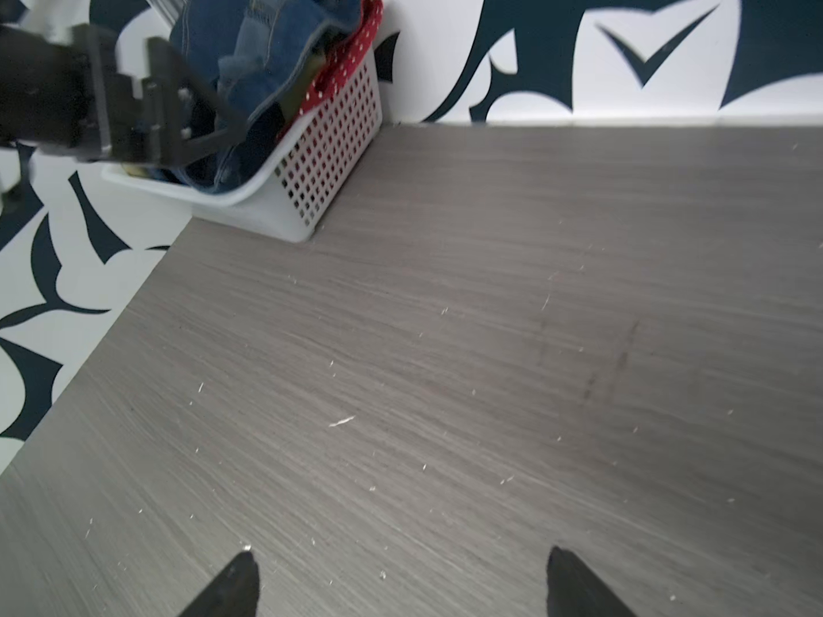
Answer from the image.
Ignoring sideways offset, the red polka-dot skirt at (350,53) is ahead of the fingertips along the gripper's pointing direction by 37.9 cm.
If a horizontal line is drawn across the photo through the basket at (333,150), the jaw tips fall below it.
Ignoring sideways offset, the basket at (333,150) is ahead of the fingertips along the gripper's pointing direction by 40.4 cm.
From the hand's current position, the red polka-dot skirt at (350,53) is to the left.
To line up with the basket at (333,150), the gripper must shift left.
